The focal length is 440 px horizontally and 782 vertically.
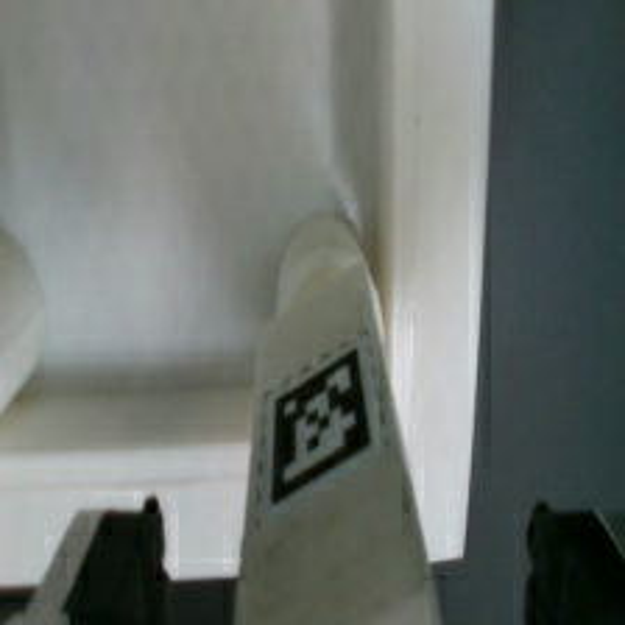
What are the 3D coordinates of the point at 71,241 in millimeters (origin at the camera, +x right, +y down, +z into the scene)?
(-84, -13, 150)

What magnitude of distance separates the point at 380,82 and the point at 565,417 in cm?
10.5

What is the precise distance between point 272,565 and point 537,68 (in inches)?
5.21

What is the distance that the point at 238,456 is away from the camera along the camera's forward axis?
13.9 cm

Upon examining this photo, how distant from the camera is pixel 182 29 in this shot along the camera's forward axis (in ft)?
0.462

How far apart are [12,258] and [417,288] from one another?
0.434 feet

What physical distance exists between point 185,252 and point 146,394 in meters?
0.034

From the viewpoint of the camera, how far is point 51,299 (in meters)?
0.153

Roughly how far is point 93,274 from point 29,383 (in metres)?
0.034

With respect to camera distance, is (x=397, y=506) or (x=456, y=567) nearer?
(x=397, y=506)

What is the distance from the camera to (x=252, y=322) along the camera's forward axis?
0.521ft

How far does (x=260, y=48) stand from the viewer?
0.143 meters

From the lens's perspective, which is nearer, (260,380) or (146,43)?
(260,380)

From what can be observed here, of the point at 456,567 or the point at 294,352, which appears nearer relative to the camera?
the point at 294,352

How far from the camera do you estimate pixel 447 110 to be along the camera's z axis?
12.3cm

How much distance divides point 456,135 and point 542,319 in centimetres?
6.9

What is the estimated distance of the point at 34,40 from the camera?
139mm

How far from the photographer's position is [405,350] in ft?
0.440

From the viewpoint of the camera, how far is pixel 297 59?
0.144 metres

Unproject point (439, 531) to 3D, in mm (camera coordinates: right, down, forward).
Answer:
(40, 41, 145)

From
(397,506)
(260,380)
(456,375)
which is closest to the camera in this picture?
(397,506)

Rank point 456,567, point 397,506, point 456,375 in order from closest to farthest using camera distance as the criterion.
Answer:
point 397,506, point 456,375, point 456,567

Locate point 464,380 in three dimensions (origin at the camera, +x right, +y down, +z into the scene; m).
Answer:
(0.046, 0.013, 0.137)
